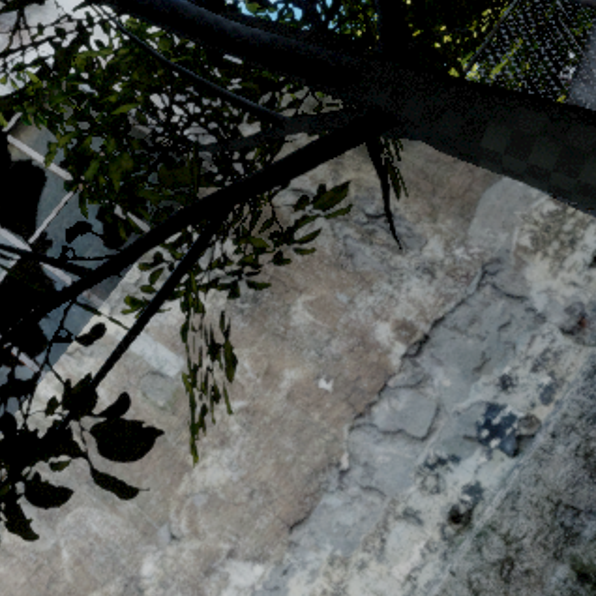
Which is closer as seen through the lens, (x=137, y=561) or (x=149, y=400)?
(x=137, y=561)

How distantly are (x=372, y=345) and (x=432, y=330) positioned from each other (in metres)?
0.54

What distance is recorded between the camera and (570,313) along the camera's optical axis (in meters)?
5.21

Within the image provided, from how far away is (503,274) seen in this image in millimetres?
5458

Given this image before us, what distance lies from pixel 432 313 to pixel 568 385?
4.19 feet

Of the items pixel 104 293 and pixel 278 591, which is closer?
pixel 278 591

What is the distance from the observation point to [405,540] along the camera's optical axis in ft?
15.3

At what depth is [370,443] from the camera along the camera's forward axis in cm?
502

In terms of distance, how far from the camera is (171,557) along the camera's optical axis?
16.0 ft

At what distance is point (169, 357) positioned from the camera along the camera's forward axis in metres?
5.65

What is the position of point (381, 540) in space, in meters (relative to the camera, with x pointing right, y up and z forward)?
(0.69, -2.00, 4.69)

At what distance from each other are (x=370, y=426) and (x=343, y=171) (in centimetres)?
255

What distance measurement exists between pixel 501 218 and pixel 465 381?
157 centimetres

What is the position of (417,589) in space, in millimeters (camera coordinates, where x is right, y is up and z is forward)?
(956, -2325, 4490)

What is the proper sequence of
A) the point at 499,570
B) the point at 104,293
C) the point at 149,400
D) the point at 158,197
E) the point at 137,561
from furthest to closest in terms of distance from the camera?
the point at 104,293
the point at 149,400
the point at 137,561
the point at 499,570
the point at 158,197

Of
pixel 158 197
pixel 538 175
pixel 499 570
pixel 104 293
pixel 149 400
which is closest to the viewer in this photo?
pixel 538 175

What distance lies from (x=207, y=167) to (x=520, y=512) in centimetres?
457

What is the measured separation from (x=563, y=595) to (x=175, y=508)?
323cm

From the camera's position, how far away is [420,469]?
4872mm

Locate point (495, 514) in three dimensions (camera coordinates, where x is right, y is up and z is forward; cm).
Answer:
(159, -175, 464)

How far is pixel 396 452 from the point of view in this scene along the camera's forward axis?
195 inches

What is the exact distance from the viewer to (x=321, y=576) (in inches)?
183

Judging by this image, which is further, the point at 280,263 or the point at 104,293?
the point at 104,293
